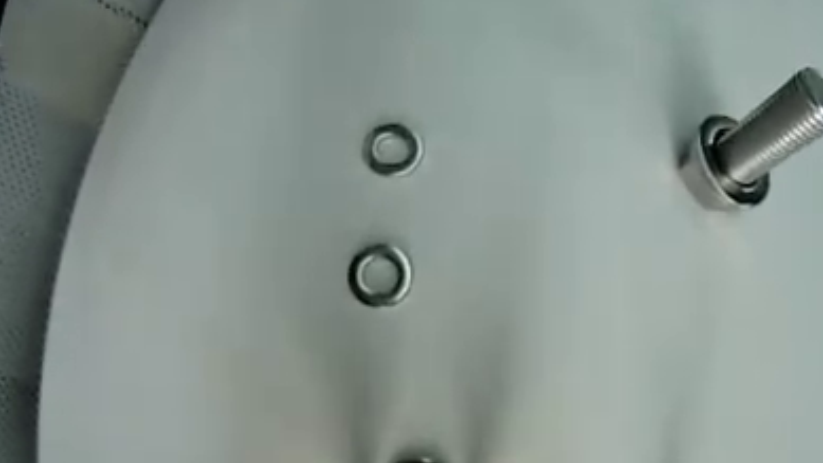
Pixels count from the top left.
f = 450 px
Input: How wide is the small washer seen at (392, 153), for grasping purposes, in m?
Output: about 0.019 meters
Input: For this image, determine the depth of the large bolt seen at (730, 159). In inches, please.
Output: about 4.5 inches
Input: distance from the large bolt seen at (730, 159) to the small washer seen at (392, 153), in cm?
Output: about 11.5 centimeters
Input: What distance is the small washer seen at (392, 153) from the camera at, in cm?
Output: about 14.0 centimeters
